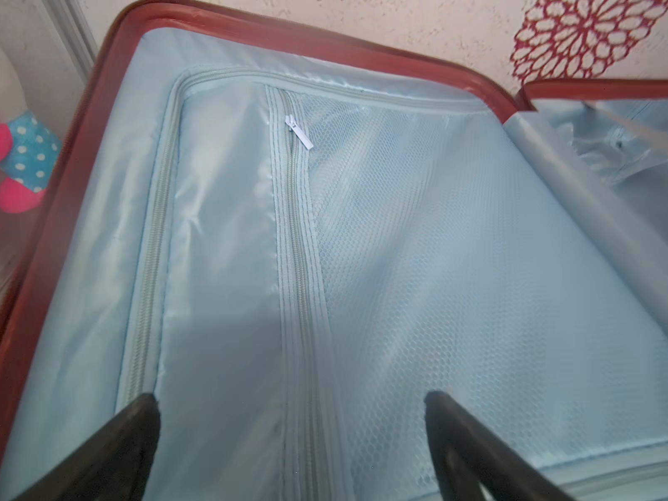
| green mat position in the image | Not in frame |
| the pale lining pocket zipper @ column 299, row 139 depth | 21.1 cm |
